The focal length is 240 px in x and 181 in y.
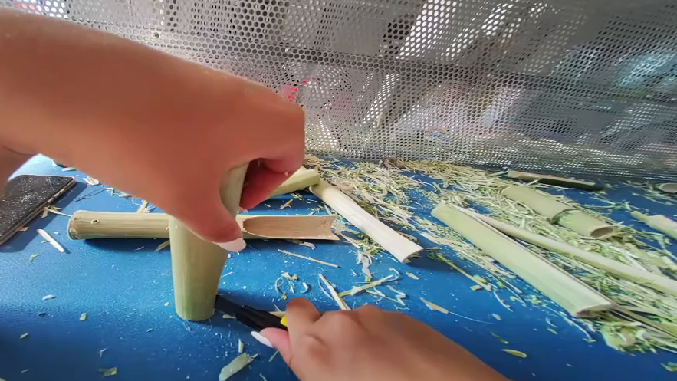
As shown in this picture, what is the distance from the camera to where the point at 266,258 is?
0.245 meters

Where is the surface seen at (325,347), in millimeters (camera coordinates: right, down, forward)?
(-6, 95, 118)

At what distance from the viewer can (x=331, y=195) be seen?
0.382 m

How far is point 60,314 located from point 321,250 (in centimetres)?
24.4

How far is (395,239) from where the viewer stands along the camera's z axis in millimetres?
315

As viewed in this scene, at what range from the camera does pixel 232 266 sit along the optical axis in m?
0.217

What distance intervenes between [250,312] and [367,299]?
0.401 ft

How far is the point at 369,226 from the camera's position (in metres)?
0.337

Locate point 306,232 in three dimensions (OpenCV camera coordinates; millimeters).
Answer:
(-36, 66, 301)

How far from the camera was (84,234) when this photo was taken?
0.518 feet

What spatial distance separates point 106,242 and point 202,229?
20.5cm

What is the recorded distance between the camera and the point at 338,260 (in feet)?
0.925

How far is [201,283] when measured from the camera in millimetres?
128

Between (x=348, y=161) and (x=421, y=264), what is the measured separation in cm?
37.6

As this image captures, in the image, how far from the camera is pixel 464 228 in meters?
0.429

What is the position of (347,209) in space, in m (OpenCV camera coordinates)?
(0.010, 0.035, 0.363)
